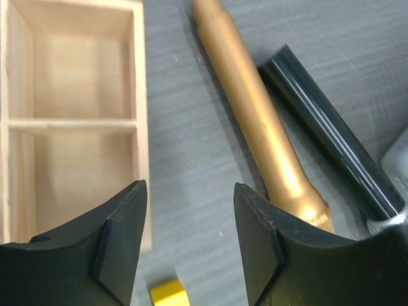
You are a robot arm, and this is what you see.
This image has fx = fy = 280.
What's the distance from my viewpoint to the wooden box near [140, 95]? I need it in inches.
6.7 in from the camera.
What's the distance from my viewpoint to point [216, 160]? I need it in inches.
9.5 in from the camera.
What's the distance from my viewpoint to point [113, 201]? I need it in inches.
4.3 in from the camera.
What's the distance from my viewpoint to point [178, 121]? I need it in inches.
9.2 in from the camera.
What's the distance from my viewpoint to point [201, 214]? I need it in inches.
9.3 in from the camera.
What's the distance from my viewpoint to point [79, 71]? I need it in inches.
8.1 in from the camera.
